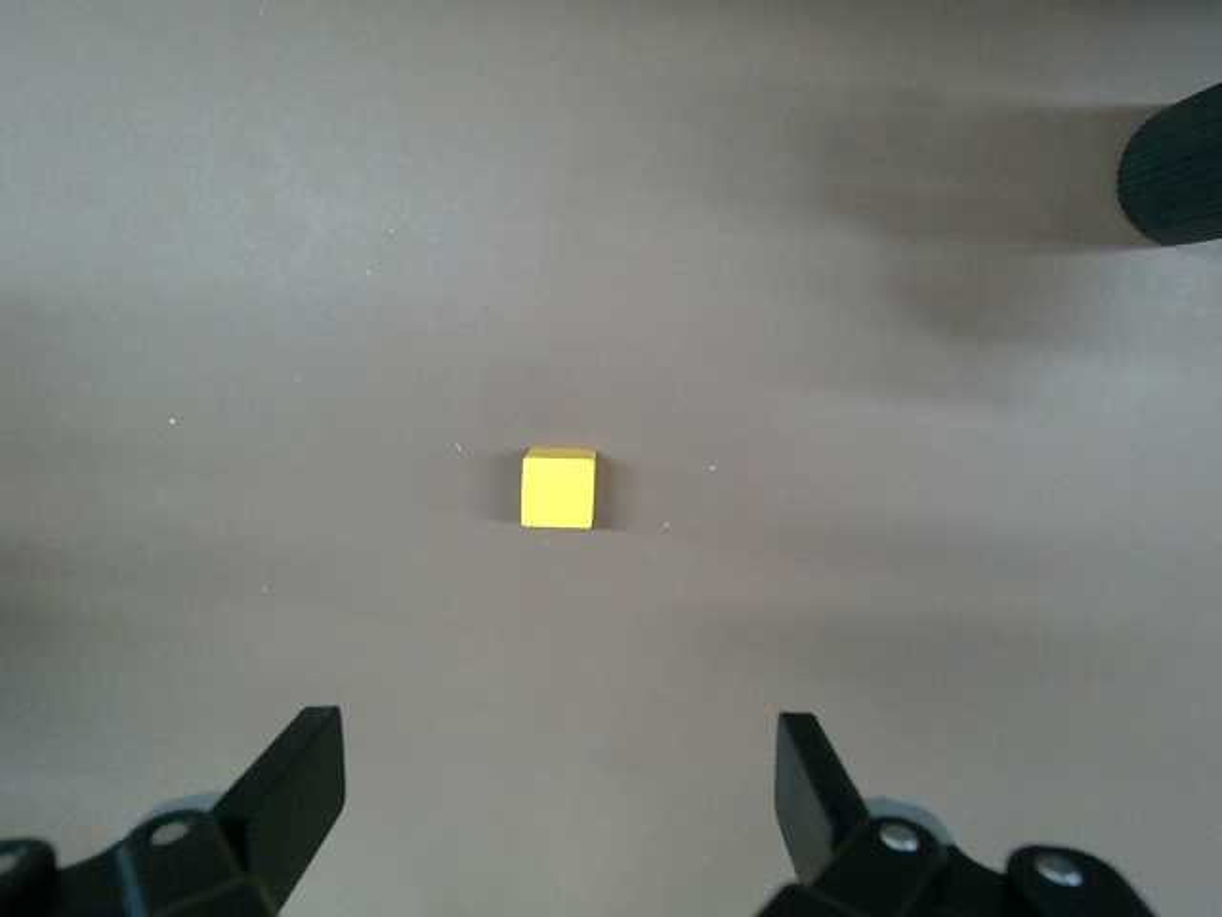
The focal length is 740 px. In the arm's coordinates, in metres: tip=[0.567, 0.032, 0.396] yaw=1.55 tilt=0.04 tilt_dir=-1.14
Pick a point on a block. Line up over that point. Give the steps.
Block: at (558, 490)
Spot straight below the gripper: (614, 470)
Gap right in the picture ≈ -0.036 m
Gap up in the picture ≈ -0.005 m
Picture right, in the arm's axes = (cos(yaw), sin(yaw)) = (cos(1.55), sin(1.55)) = (0.021, 1.000)
Picture up, in the arm's axes = (-sin(yaw), cos(yaw)) = (-1.000, 0.021)
Move = gap right · picture right + gap up · picture up = -0.036 · (0.021, 1.000) + (-0.005) · (-1.000, 0.021) = (0.004, -0.036) m
Target = tip + move = (0.567, 0.032) + (0.004, -0.036) = (0.571, -0.004) m
Length of the move = √(0.004² + (-0.036)²) = 0.036 m
Lined up before the move (within 0.02 m)? 0.036 ≥ 0.02, so no
